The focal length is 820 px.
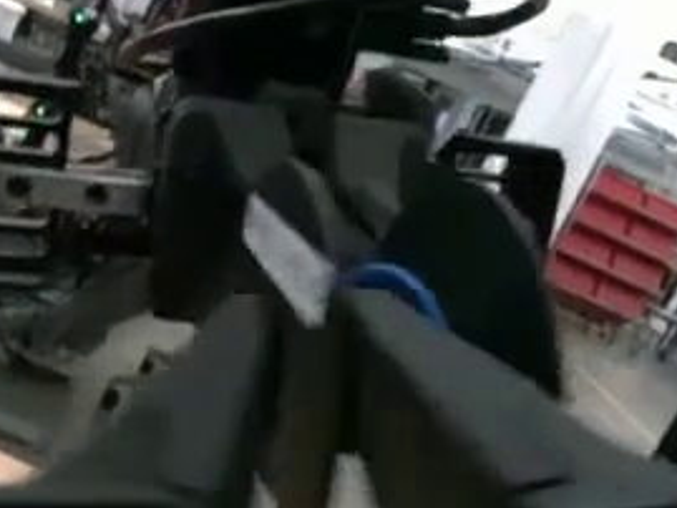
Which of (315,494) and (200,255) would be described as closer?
(315,494)

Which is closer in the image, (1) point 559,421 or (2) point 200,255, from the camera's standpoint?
(1) point 559,421

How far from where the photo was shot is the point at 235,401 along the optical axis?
74 millimetres

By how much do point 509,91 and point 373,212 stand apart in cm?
548.6

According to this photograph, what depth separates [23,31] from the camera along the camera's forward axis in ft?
13.32

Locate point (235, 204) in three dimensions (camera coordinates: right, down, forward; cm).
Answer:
(-2.6, -1.2, 19.9)

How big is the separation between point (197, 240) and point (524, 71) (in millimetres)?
5506

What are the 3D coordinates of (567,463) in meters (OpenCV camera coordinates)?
(0.017, 0.016, 0.066)

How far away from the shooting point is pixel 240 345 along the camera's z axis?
87 millimetres

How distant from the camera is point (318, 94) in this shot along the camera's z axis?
0.23 meters

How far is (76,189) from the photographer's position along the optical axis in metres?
0.20

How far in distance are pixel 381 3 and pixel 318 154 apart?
0.05 meters

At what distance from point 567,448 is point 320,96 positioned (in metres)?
0.18

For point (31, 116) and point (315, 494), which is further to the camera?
point (31, 116)

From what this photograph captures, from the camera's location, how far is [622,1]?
5218mm

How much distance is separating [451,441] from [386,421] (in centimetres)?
1.7

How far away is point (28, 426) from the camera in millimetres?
2234

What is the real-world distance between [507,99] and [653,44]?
0.91m

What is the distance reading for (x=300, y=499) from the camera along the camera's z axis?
12.2cm

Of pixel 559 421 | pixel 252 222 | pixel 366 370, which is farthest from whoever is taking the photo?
pixel 252 222

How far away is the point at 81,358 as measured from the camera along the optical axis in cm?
270.1

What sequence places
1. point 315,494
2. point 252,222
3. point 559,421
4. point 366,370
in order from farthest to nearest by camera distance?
point 252,222, point 315,494, point 366,370, point 559,421

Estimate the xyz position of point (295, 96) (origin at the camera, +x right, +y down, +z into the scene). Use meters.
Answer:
(-0.012, -0.044, 0.228)
